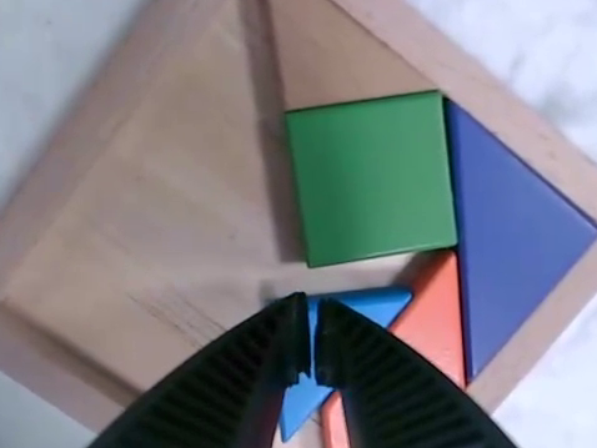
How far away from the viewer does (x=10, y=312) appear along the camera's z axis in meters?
0.14

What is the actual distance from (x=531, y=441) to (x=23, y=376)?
0.421 feet

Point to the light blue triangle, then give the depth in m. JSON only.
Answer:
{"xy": [352, 306], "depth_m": 0.130}

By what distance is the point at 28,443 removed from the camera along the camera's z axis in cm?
14.3

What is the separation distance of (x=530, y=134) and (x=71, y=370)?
0.392 feet

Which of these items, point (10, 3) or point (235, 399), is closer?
point (235, 399)

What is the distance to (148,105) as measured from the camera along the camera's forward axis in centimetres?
12.8

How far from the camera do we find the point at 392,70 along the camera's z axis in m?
0.12

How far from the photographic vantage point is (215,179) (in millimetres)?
131

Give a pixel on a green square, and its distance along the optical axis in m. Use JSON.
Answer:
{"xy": [371, 176], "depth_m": 0.123}

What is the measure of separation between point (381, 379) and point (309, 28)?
76 millimetres

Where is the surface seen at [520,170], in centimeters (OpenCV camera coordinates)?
(5.0, -1.2, 12.4)

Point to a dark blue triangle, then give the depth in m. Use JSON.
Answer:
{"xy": [515, 232], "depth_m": 0.126}

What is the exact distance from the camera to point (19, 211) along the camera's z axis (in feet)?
0.43

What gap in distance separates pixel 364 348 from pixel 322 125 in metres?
0.05

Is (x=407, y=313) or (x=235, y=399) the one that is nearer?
(x=235, y=399)

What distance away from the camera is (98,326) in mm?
137

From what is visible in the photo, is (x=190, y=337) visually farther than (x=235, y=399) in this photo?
Yes

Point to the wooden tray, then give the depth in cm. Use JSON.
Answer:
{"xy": [86, 134], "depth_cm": 12.8}

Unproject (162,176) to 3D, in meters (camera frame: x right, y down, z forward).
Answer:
(-0.031, -0.011, 0.131)

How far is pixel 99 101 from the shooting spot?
127mm
